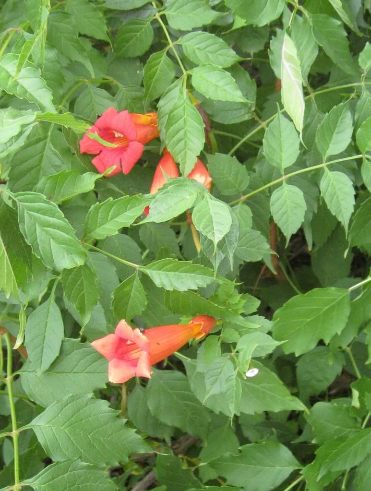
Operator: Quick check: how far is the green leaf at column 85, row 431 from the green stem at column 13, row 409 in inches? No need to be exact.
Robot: 2 inches
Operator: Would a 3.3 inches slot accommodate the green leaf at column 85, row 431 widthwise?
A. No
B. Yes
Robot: B.
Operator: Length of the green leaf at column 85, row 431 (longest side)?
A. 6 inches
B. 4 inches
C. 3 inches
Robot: C.
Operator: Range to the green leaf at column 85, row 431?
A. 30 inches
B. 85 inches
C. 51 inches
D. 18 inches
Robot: D.
